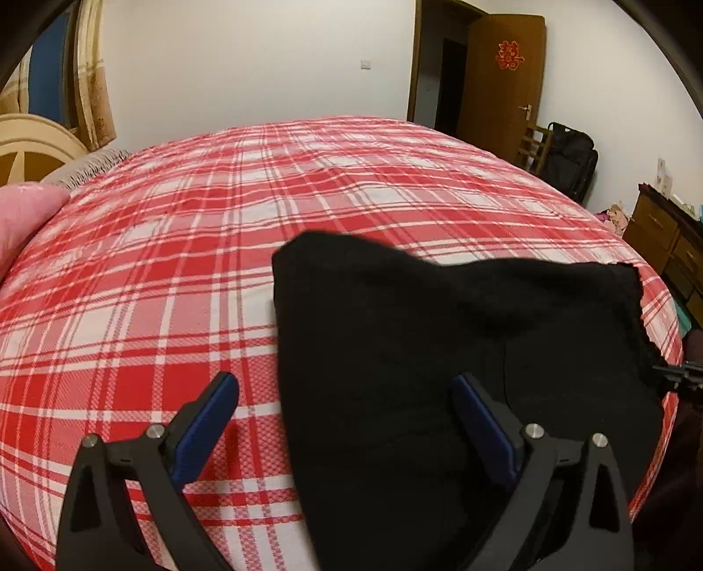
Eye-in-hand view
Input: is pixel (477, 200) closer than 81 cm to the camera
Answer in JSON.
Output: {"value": true}
